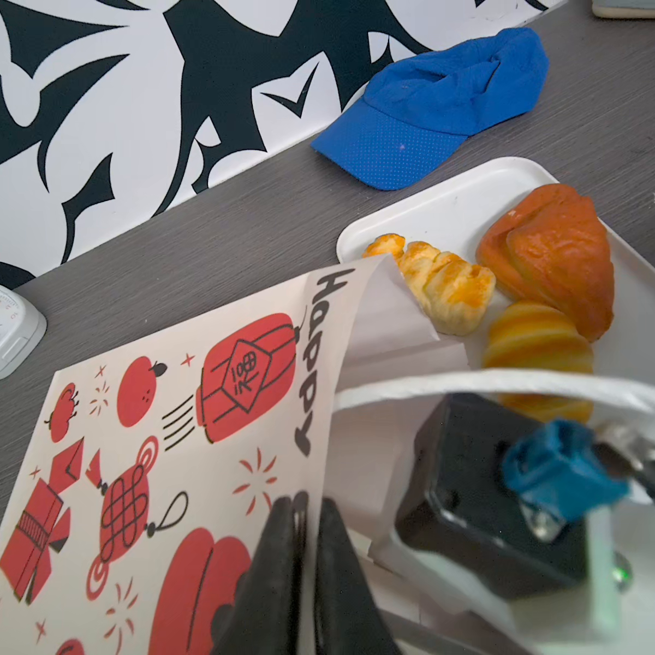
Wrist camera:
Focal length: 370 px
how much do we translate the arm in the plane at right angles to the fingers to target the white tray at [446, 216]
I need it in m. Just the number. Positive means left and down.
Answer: -0.15, +0.00
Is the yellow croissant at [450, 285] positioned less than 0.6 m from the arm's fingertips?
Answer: yes
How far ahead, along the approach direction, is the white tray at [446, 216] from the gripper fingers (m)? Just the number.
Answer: 0.32
